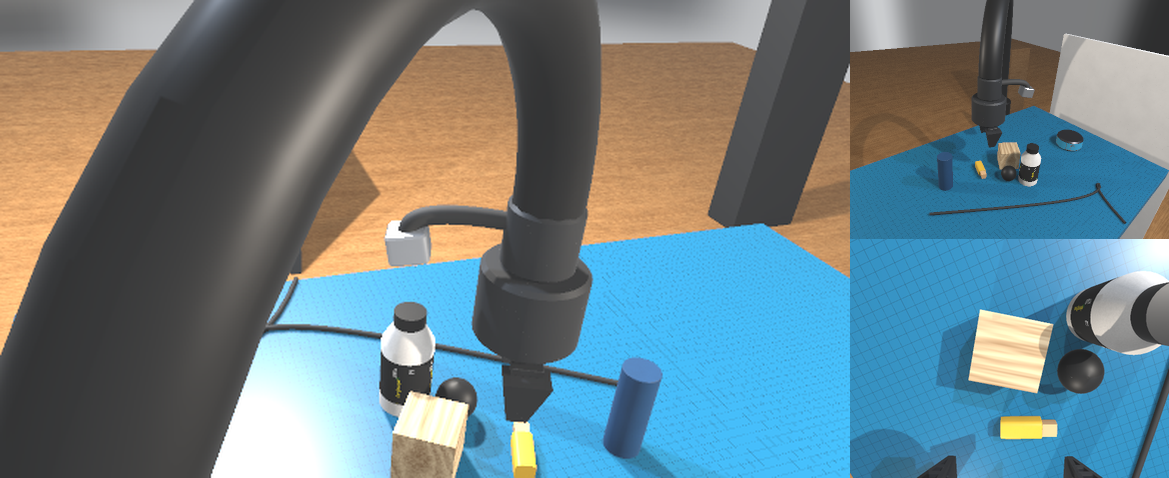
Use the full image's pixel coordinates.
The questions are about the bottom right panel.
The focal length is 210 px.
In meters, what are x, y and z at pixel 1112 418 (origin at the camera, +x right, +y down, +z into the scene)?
(0.107, 0.062, 0.219)

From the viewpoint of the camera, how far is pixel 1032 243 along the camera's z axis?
0.613 ft

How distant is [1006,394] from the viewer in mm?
215

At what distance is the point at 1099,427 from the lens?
0.726ft

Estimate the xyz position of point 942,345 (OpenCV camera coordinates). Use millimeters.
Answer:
(-65, -13, 206)

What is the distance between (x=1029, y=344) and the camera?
152mm

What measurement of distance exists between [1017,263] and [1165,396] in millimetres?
193

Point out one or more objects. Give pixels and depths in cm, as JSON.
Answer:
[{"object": "ball", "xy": [1080, 371], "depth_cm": 17.0}, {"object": "block", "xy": [1009, 351], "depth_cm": 15.3}, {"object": "plug", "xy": [1027, 428], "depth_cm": 20.2}, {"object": "bottle", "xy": [1122, 313], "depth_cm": 11.3}]

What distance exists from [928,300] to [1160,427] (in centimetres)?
26.6

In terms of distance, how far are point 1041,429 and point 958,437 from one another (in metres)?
0.089

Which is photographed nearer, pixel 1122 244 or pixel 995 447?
pixel 1122 244

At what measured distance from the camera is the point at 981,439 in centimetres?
22.5

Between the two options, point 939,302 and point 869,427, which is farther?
point 869,427

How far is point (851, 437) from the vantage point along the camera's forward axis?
0.742ft

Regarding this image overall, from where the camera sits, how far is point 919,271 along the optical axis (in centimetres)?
19.2

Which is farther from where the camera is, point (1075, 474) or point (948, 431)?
point (948, 431)

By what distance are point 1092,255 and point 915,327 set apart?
175mm

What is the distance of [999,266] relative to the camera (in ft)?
0.627
